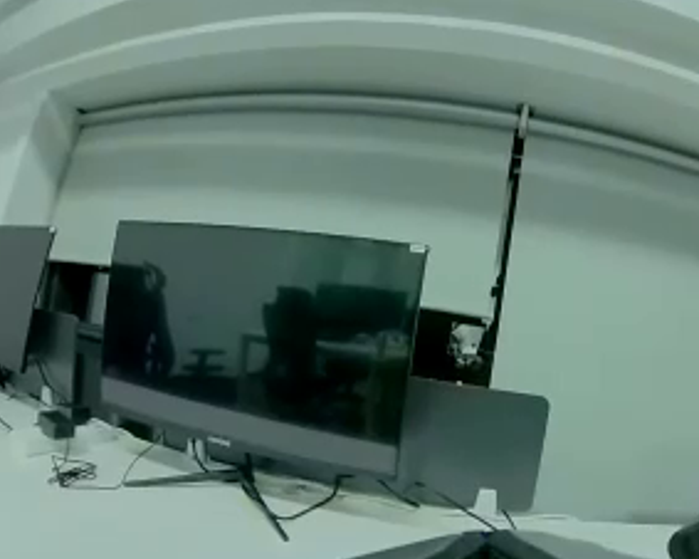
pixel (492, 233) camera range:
98 centimeters
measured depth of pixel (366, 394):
56 centimeters
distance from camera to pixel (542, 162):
98 centimeters
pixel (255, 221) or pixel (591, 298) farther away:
pixel (255, 221)
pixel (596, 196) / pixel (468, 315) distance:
51 centimeters
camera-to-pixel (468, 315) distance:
96 centimeters
